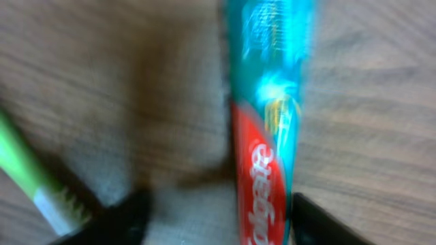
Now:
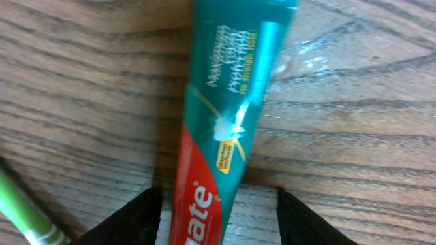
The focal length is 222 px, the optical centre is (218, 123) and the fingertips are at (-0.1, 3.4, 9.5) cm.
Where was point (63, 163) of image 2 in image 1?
[79, 133]
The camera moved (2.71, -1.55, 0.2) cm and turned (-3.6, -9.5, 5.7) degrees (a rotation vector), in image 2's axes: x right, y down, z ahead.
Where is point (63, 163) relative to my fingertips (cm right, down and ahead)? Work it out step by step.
In image 1: (79, 133)
Lens distortion: small
Without the rotation = (79, 133) rotated by (3.6, 9.5, -5.7) degrees = (127, 130)
Disparity in x = 127 - 63 = 64 px
Pixels from centre = 127 - 218 = -91 px
Depth = (focal length * move right - pixels from centre * move ahead) / disparity = (222 * 2.71 - (-91) * 0.2) / 64 = (601.62 - (-18.2)) / 64 = 619.82 / 64 = 9.7 cm
Right of the camera = (x - centre x) * depth / focal length = (63 - 218) * 9.7 / 222 = -6.8 cm
Down from the camera = (y - centre y) * depth / focal length = (163 - 123) * 9.7 / 222 = 1.7 cm
From the fingertips = (right, down, depth) - fingertips = (-6.8, 1.7, 9.7) - (-0.1, 3.4, 9.5) = (-6.7, -1.7, 0.2) cm
Between the fingers? no
